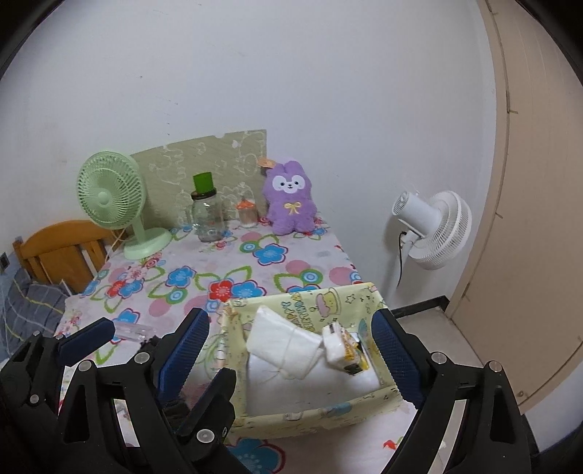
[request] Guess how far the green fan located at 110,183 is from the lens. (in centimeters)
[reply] 38.3cm
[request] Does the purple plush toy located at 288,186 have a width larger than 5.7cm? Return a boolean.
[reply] True
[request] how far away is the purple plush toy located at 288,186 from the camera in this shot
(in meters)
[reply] 0.596m
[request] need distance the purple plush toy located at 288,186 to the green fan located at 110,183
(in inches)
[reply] 18.4in
